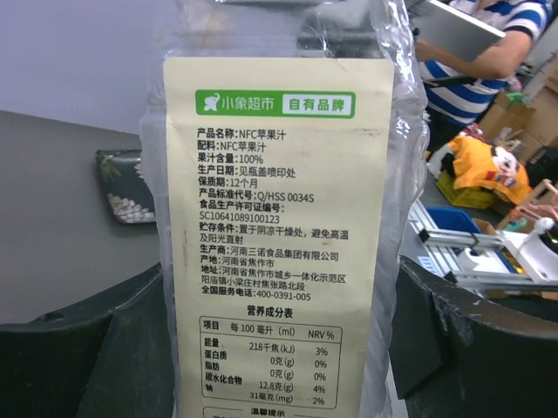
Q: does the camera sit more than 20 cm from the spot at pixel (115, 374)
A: No
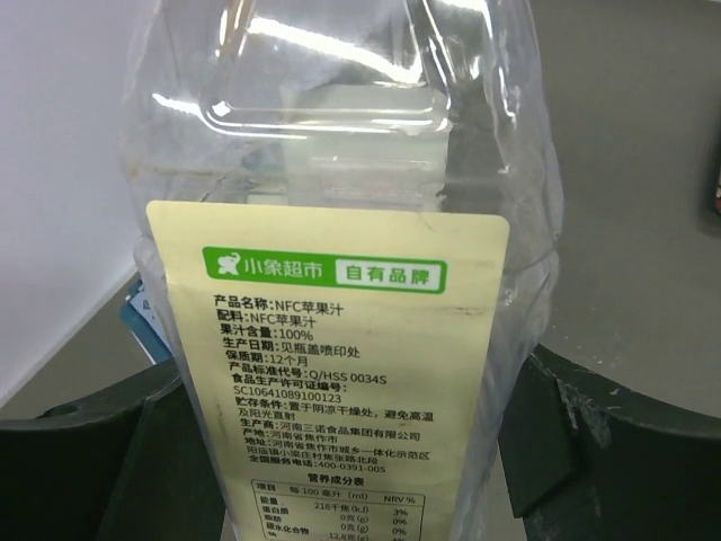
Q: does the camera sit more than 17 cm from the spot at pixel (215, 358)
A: No
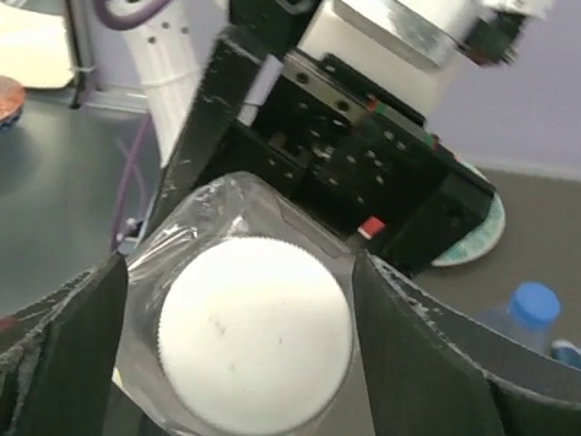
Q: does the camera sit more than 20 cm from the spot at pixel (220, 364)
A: No
